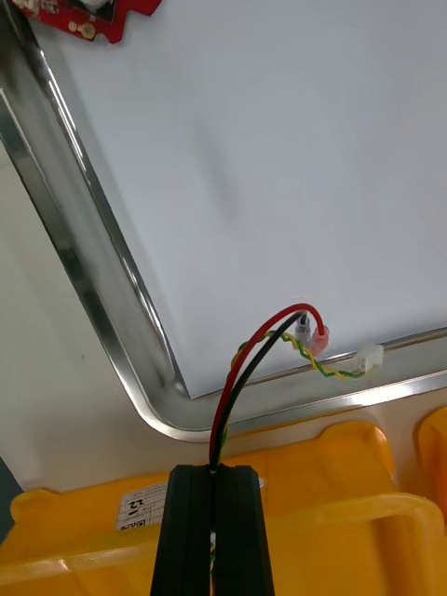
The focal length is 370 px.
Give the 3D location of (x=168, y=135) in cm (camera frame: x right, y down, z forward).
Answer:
(-2.4, -8.3, 18.8)

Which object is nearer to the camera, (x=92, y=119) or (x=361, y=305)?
(x=92, y=119)

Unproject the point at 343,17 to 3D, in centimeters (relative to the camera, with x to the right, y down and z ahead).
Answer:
(5.8, -12.8, 16.6)

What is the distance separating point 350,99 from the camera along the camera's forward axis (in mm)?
178

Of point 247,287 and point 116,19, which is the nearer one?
point 116,19

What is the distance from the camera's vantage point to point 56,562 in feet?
0.707

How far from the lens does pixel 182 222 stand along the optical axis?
20.4 centimetres

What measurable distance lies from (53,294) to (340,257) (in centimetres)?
17.3

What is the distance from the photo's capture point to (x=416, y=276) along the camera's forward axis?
0.678 feet

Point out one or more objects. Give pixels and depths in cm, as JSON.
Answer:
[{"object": "metal tray", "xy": [108, 289], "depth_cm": 19.8}]

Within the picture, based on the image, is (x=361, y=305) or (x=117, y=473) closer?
(x=361, y=305)

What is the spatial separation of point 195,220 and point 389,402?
0.176 m

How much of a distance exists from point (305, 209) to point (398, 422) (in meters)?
0.162

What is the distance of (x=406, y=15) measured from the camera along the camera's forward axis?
0.164 metres

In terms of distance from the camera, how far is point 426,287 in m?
0.209

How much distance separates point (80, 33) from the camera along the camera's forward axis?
169mm

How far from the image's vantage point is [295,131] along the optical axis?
0.184 meters

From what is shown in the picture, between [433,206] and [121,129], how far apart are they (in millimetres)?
168
